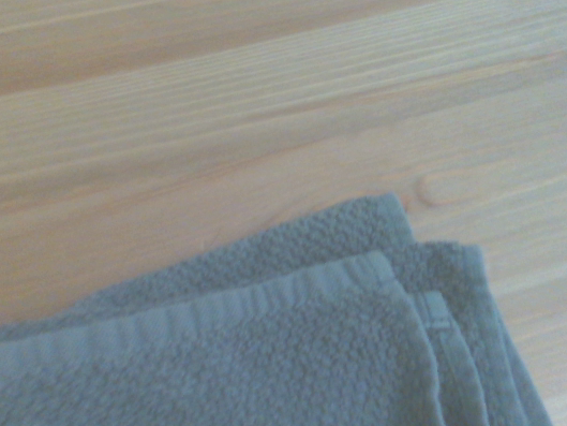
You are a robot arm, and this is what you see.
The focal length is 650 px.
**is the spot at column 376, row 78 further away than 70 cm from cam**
No.

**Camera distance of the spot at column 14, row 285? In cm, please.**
27.2 cm.

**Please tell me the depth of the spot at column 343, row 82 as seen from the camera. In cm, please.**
33.1 cm.

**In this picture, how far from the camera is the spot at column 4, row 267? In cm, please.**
27.5 cm.

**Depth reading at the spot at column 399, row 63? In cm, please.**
34.0 cm.

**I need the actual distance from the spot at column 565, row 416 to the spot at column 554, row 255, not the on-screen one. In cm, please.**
7.2 cm.

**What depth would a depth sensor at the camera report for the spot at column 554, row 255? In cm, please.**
31.2 cm.

